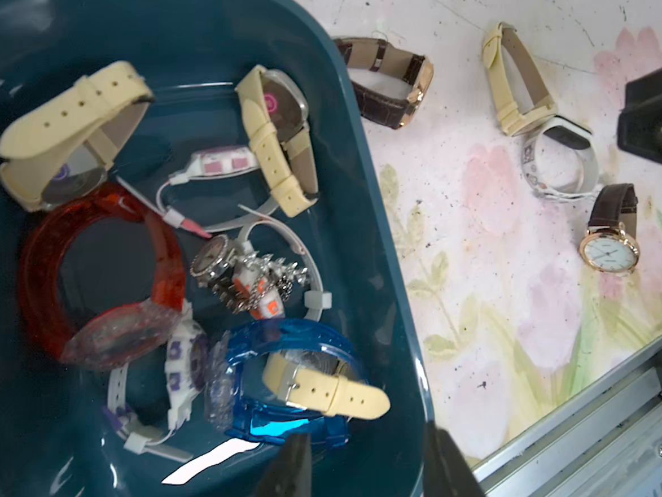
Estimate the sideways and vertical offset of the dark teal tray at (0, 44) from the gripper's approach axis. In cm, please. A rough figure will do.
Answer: It's 14 cm to the left and 8 cm up in the gripper's frame.
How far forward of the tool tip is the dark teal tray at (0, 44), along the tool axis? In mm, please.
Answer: 98 mm more.
